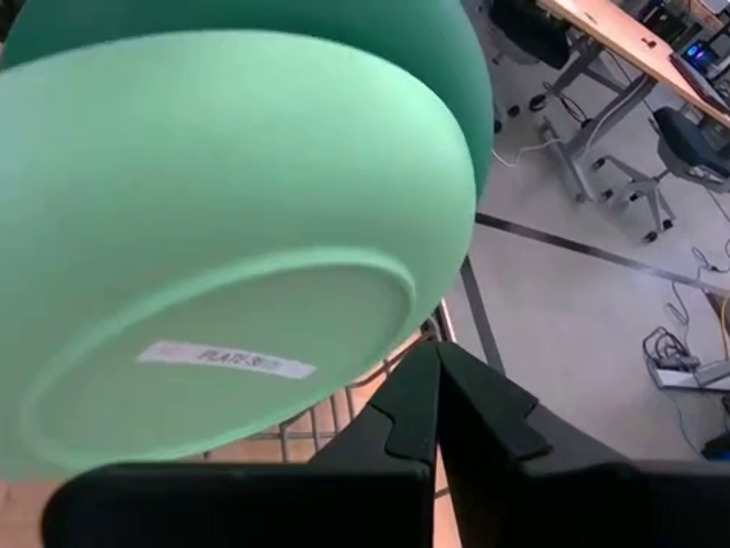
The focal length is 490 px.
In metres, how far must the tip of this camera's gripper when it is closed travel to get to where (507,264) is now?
2.100

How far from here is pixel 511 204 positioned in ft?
7.959

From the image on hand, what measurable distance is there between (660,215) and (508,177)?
54.21 inches

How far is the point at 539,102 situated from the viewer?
3.184 meters

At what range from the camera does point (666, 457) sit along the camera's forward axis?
74.56 inches

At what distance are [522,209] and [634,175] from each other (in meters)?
1.222

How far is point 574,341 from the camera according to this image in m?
2.030

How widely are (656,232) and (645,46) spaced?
1191mm

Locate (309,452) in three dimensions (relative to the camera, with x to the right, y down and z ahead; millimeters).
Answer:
(-40, 132, 364)

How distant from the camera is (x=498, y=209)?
92.16 inches

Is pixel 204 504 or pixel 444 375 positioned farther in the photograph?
pixel 444 375

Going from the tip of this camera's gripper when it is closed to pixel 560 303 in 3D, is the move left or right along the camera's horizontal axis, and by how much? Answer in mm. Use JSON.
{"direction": "right", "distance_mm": 855}

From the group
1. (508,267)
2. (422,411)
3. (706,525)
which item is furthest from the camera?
(508,267)

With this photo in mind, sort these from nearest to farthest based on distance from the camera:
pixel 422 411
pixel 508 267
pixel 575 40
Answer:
pixel 422 411, pixel 508 267, pixel 575 40

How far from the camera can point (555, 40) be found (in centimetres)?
245.9

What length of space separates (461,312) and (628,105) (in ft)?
5.876

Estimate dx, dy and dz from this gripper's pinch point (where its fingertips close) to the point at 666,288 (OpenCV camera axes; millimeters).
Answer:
(1730, 65, 2640)

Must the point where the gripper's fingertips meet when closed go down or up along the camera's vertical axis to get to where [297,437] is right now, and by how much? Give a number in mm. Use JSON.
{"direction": "down", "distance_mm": 102}

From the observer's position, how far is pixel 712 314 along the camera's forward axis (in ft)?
9.293

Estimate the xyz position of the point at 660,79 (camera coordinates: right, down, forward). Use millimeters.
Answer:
(1377, -902, 2212)

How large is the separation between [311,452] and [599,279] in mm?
2409

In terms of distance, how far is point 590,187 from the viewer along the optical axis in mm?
2938

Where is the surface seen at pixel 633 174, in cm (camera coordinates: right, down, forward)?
(176.0, -65.2, 313.0)

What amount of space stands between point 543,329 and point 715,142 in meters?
1.830

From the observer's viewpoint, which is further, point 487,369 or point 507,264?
point 507,264

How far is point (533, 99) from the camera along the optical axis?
316.1 centimetres
